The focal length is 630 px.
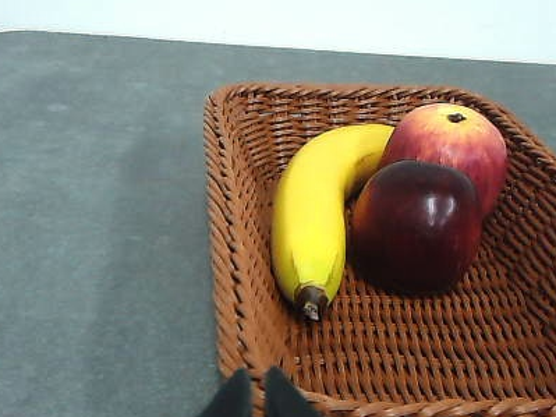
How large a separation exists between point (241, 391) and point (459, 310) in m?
0.232

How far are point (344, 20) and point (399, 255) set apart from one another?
18.52 inches

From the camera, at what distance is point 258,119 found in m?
0.427

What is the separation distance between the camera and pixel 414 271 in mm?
306

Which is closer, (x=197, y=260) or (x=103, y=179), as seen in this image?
(x=197, y=260)

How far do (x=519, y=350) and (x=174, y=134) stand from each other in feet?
1.012

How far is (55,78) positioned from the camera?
1.926 feet

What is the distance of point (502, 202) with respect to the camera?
375mm

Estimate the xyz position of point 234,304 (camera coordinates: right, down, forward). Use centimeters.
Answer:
(-1.5, 3.4, 22.2)

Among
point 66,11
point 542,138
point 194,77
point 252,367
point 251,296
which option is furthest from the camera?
point 66,11

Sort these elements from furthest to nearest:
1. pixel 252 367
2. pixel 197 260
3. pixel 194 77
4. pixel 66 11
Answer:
1. pixel 66 11
2. pixel 194 77
3. pixel 197 260
4. pixel 252 367

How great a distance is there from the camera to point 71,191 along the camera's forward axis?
1.347 ft

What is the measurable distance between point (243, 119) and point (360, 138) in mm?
80

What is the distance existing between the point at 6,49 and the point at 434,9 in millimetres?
455

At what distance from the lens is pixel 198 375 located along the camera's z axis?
280 millimetres

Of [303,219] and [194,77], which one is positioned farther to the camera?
[194,77]

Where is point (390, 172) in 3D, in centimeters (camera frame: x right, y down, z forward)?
(5.6, -1.8, 32.0)

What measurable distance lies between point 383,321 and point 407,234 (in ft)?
0.142

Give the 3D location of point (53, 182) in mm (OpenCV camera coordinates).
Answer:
(-150, -18, 420)

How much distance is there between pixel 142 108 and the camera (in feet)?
1.778

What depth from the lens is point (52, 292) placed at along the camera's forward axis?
32.3 centimetres

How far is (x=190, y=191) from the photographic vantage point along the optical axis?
423 millimetres

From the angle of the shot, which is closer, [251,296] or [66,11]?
[251,296]
